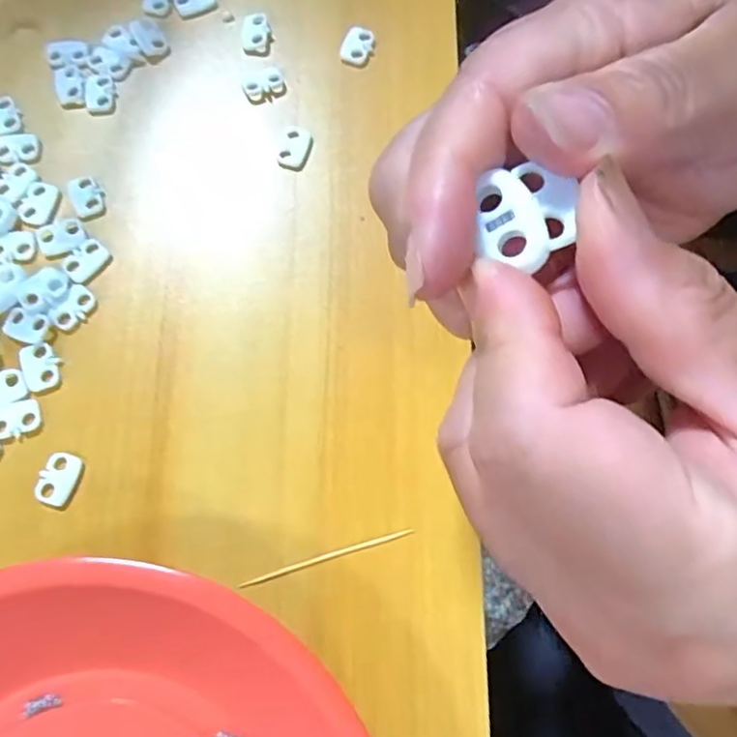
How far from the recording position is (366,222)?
0.850 ft

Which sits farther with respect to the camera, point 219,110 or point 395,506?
point 219,110

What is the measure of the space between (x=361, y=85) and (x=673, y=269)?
0.212 m

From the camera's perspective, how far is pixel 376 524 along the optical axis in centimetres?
22.6

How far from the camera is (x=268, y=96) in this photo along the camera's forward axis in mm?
276

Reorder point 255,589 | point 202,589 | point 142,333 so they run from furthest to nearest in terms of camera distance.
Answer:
point 142,333 → point 255,589 → point 202,589

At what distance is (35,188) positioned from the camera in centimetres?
26.1

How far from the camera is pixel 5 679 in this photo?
20.8 centimetres

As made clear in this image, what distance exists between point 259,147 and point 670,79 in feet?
0.602

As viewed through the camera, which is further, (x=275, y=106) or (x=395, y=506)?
(x=275, y=106)

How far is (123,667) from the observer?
21.2 centimetres

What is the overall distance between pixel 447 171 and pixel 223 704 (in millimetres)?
186

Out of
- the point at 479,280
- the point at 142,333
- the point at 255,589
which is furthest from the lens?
the point at 142,333

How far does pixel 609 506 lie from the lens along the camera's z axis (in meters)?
0.090

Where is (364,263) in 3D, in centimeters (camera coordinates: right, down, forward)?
(-0.2, -4.3, 25.4)

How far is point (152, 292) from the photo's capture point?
0.247 metres

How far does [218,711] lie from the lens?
20.8 cm

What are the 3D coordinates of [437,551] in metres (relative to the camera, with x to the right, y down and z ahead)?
(0.025, 0.066, 0.224)

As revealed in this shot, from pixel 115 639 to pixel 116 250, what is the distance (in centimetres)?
14.7

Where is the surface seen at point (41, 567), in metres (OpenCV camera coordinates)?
(-0.103, 0.062, 0.196)

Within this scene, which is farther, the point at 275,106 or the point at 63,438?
the point at 275,106

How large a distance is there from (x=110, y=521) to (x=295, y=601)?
72mm

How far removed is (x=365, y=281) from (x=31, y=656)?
17.7 centimetres
